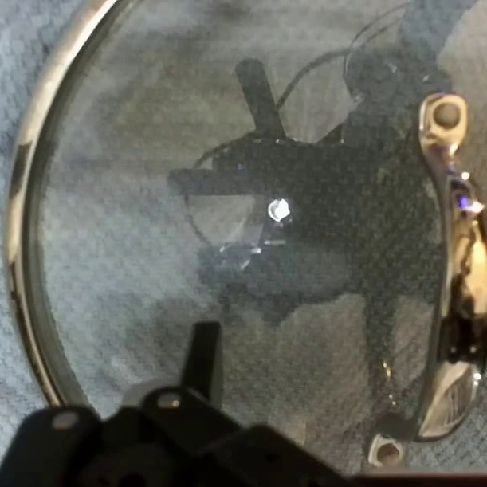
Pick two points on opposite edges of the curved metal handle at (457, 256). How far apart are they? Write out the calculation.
Actual size ≈ 9.1 cm
Opposite edges: (455, 427), (459, 96)
Size in pixels = √((459 − 455)² + (427 − 96)²) = 331 px
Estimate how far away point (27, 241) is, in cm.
19.0
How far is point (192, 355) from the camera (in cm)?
13.6
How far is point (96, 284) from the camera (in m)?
0.20
